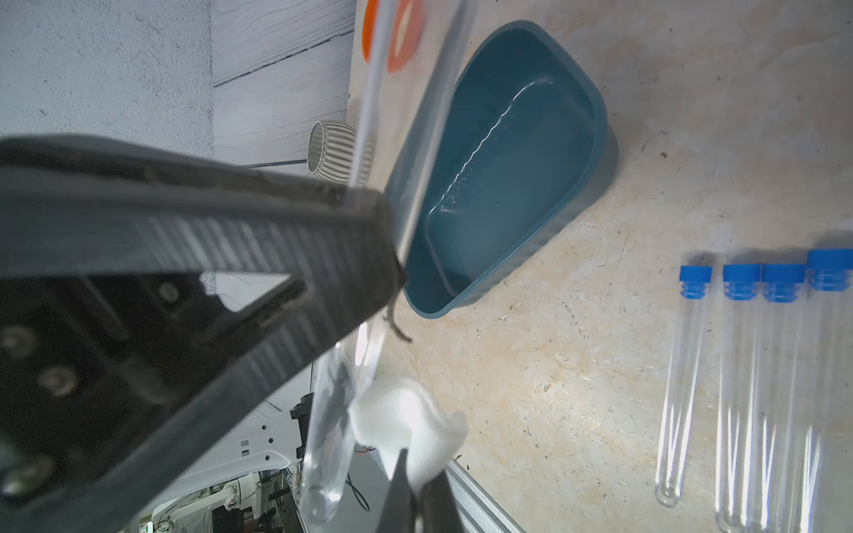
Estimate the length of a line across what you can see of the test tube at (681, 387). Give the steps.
Physical size ≈ 16.2 cm
Edge pixels: (667, 507), (697, 266)
Size in the image = √((697 − 667)² + (507 − 266)²) = 243 px
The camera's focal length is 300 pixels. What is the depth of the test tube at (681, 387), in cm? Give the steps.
Distance from the camera = focal length × physical size ÷ size in the image = 300 × 16.2 ÷ 243 = 20.0 cm
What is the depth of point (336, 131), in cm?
50.5
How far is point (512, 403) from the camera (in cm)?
31.4
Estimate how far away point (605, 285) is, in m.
0.245
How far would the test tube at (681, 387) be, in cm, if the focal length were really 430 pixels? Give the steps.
Distance from the camera = focal length × physical size ÷ size in the image = 430 × 16.2 ÷ 243 = 28.7 cm
